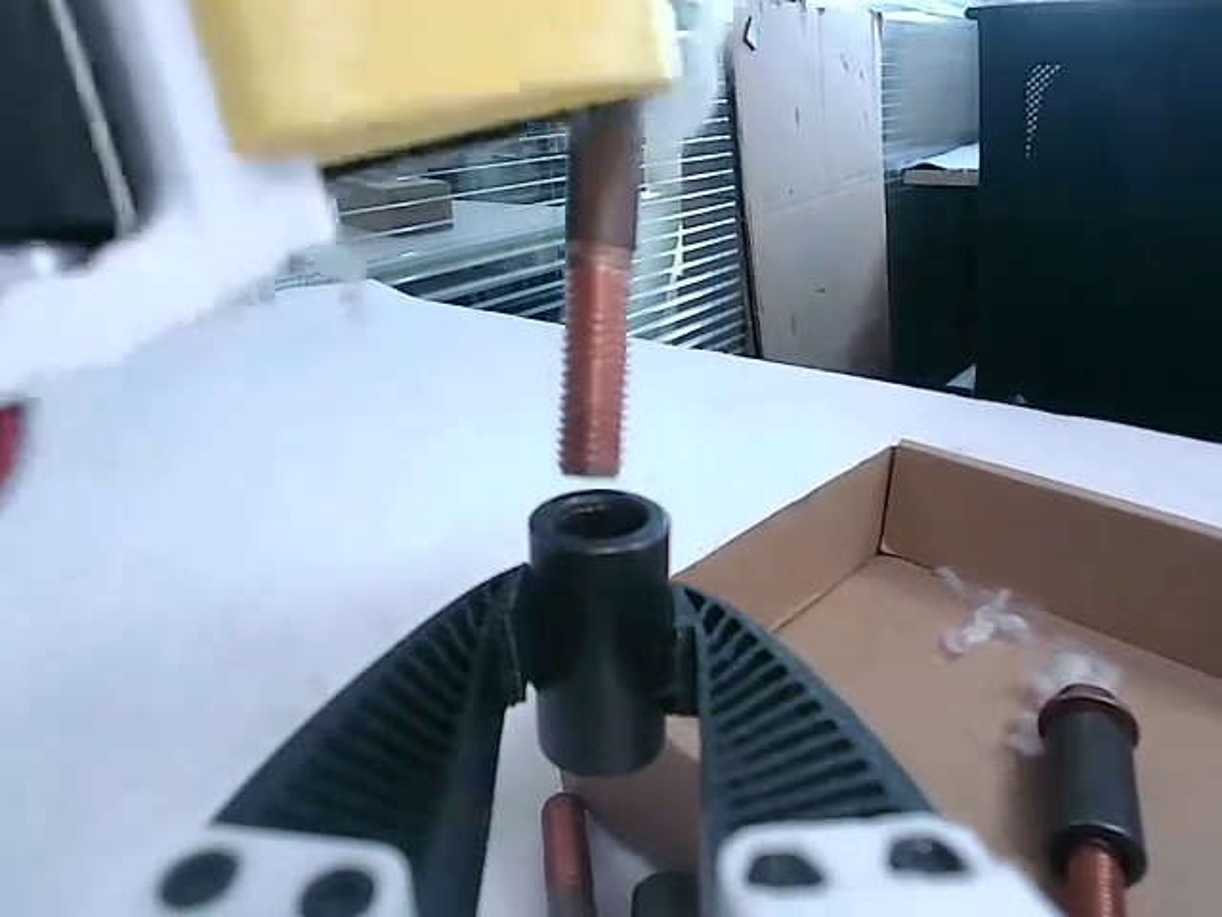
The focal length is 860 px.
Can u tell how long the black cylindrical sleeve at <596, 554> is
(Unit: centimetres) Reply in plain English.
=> Around 3.8 centimeters, longest side.
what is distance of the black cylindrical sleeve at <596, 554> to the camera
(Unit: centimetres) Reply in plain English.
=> It's 10.6 centimeters away.
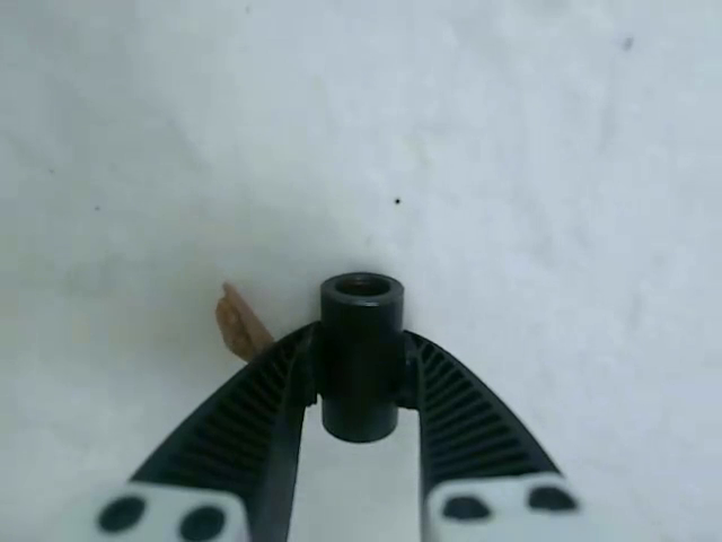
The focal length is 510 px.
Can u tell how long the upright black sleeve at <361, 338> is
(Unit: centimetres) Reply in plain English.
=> Around 3.9 centimeters, longest side.
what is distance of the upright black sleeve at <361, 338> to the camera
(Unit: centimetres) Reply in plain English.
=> It's 10.6 centimeters away.
